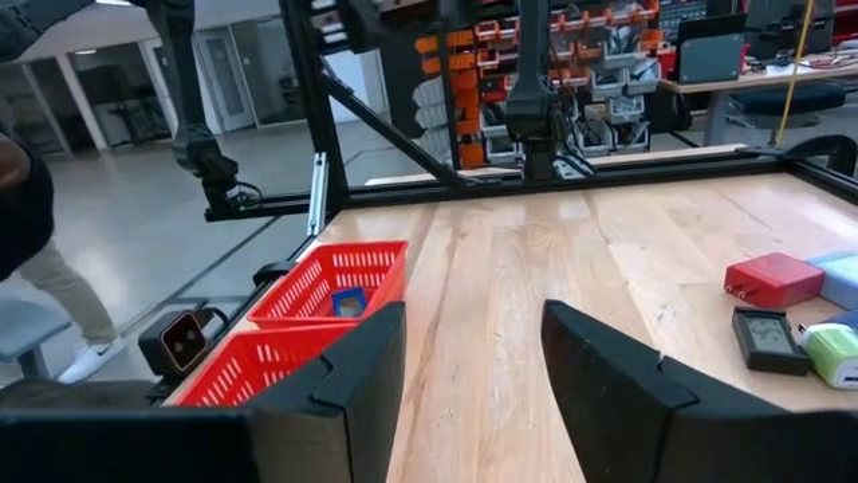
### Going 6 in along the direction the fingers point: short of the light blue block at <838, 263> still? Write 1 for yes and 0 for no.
1

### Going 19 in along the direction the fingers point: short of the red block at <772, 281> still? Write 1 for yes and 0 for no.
0

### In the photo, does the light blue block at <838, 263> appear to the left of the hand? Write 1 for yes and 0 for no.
0

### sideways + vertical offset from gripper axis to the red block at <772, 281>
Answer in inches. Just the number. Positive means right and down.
10.9, 4.0

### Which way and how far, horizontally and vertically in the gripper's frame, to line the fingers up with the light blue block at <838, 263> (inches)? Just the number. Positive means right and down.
13.4, 3.6

